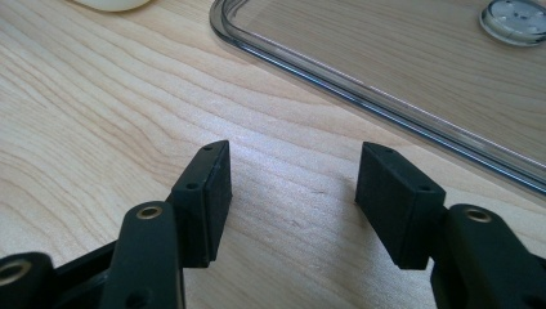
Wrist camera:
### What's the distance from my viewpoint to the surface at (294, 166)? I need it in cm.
11.4 cm.

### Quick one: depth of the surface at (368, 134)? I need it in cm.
12.1 cm.

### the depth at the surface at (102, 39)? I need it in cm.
15.2 cm.

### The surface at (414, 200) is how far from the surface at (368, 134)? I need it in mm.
59 mm.

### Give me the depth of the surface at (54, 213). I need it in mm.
104 mm.

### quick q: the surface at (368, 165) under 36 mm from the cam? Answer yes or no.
No.

